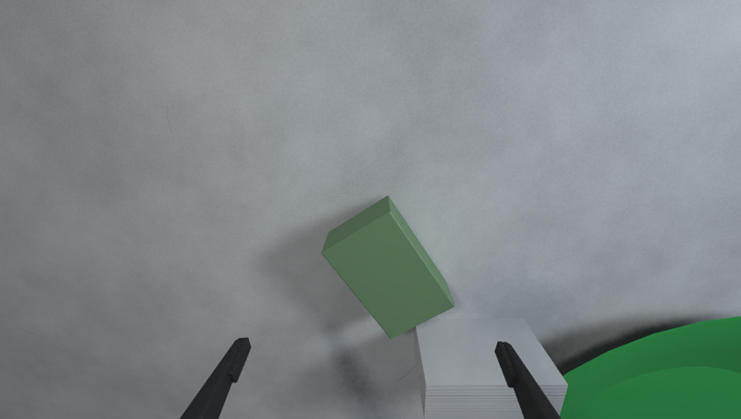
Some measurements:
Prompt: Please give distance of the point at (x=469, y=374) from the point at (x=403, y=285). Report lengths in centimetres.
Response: 5

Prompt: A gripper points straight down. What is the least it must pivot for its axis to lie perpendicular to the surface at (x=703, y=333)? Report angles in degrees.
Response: 22

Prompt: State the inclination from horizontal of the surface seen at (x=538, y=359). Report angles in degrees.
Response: 90

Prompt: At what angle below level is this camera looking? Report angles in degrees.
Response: 70

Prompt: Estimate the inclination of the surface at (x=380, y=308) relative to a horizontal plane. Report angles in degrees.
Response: 0

